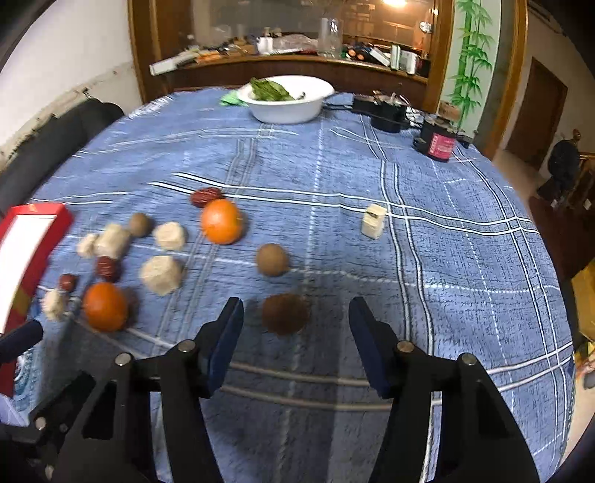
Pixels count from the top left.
Q: How far is the point at (179, 200) from me, looking through this camera?
A: about 18.7 cm
Q: Need depth of the point at (432, 163) from the camera.
A: about 24.1 cm
Q: I want the one farther from the camera, the point at (252, 230) or the point at (455, 133).
A: the point at (455, 133)
Q: hey which is further back, the point at (418, 71) or the point at (329, 368)
A: the point at (418, 71)
Q: For the log: distance between the point at (418, 71) and the point at (432, 163)?
A: about 44.7 cm
Q: What is the depth value of the point at (109, 208)?
A: about 16.7 cm
Q: Work out how far the point at (329, 368) is from the point at (455, 133).
A: about 31.0 cm
